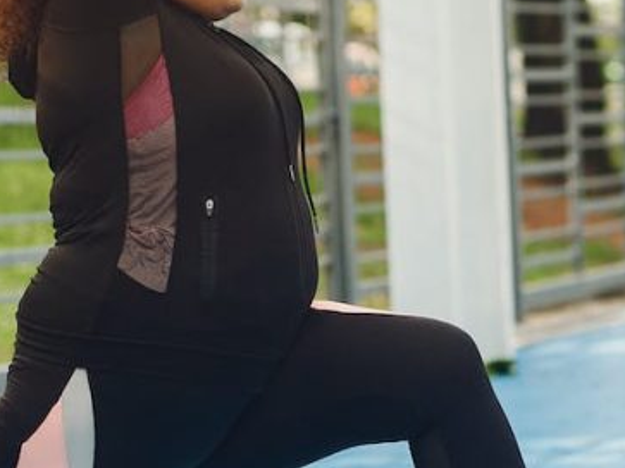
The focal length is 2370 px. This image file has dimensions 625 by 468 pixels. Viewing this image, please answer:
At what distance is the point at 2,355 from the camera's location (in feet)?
38.2

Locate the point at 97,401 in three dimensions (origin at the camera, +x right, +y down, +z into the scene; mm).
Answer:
(-365, 285, 4013)

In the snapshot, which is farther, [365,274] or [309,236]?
[365,274]

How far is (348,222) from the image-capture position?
42.5ft

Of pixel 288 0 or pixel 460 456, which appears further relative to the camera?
pixel 288 0

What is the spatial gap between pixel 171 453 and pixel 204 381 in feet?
0.49

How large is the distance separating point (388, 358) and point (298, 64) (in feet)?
30.3

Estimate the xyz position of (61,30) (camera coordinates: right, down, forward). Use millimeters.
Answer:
(-417, -339, 3914)

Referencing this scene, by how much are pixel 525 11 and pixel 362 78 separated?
3.80 ft

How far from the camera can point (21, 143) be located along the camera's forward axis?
16.8 m

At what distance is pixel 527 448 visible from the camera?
29.1 ft

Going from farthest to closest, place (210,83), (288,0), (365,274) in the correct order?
(365,274) > (288,0) > (210,83)

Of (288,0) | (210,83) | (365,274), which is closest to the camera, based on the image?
(210,83)

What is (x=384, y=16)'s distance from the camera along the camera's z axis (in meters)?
11.0

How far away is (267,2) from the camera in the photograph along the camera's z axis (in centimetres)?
1243

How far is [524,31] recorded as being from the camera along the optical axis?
17.4 metres

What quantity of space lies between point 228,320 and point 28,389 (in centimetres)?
36

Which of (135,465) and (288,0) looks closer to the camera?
(135,465)

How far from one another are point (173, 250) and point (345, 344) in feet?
1.30

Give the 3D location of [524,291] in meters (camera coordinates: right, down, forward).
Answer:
(1.28, 0.35, 14.37)

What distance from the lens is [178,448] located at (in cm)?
408

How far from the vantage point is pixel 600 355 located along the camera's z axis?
12.3 m

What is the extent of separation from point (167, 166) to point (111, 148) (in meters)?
0.10
